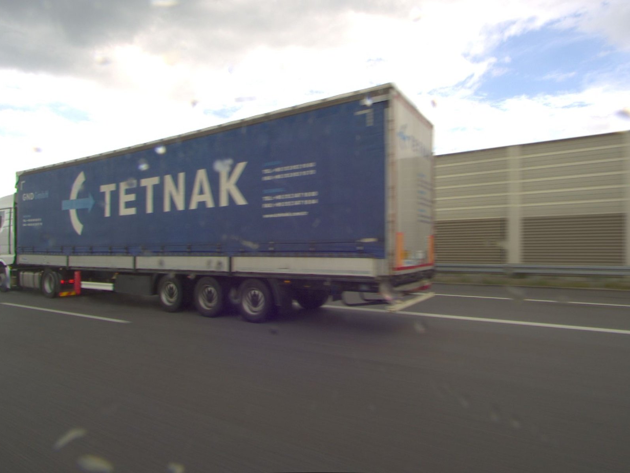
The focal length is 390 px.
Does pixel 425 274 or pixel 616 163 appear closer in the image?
pixel 425 274

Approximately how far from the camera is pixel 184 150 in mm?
8953

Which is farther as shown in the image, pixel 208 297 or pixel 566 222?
pixel 566 222

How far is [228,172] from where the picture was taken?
8.18 m

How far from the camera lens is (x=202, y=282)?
27.7 feet

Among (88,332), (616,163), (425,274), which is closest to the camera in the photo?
(425,274)

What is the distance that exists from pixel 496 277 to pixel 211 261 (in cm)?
1303

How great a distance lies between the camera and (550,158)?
16118 mm

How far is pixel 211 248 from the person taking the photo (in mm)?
8389

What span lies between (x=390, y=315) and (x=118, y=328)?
5497 millimetres

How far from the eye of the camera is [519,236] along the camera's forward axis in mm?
16565

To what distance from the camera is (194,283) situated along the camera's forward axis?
28.3 ft

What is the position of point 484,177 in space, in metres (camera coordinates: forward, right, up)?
(17.47, 7.66, 2.57)

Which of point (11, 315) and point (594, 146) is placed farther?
point (594, 146)

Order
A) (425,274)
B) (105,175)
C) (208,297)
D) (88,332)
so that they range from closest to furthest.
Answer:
(425,274), (88,332), (208,297), (105,175)

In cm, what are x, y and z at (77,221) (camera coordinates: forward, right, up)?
(1135, -696, 43)

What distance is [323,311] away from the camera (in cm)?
912

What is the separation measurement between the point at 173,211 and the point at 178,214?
20cm

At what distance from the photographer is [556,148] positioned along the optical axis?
52.5ft

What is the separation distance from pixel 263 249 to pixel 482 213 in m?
13.2

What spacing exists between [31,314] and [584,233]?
18490mm

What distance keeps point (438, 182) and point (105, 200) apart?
8.90 meters

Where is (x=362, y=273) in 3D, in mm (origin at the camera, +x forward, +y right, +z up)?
(6427, 781, -596)
